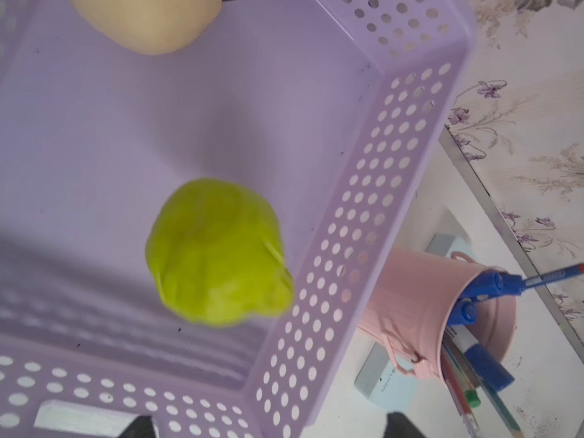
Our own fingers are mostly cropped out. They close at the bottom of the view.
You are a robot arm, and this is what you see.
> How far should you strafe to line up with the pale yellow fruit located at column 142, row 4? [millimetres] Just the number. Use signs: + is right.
-65
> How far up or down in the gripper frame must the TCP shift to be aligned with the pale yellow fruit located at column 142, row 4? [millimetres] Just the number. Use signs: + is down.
-120
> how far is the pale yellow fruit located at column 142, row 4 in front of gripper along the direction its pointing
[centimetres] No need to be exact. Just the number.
13
